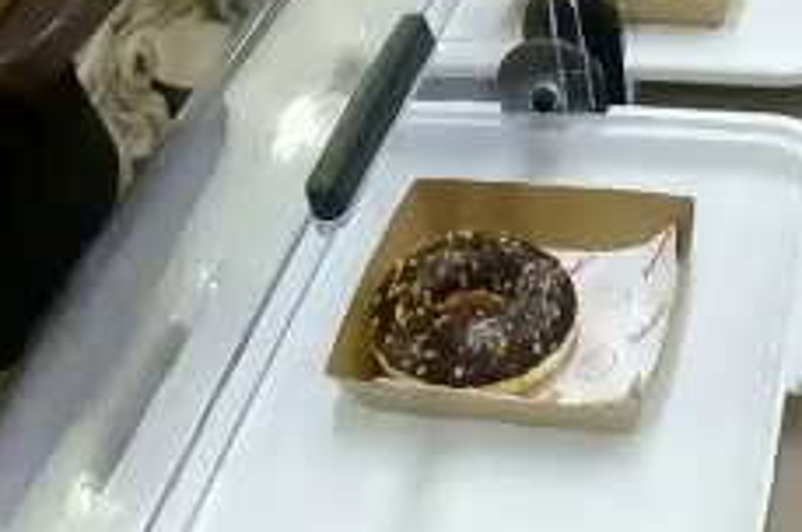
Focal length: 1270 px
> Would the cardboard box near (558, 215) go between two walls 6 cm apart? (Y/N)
N
